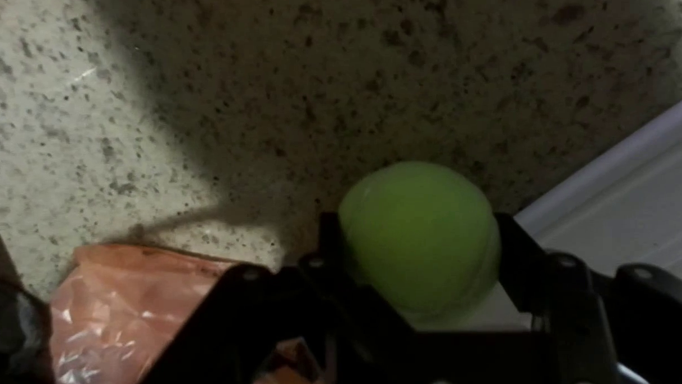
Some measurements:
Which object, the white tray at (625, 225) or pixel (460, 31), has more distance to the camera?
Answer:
the white tray at (625, 225)
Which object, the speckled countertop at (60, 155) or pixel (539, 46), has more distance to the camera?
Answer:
the speckled countertop at (60, 155)
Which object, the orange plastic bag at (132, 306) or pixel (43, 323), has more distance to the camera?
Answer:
pixel (43, 323)
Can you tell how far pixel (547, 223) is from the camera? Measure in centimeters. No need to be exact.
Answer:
19 centimetres
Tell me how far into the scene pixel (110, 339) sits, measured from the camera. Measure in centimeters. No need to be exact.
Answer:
18 centimetres
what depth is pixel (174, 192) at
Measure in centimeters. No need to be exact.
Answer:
19 centimetres
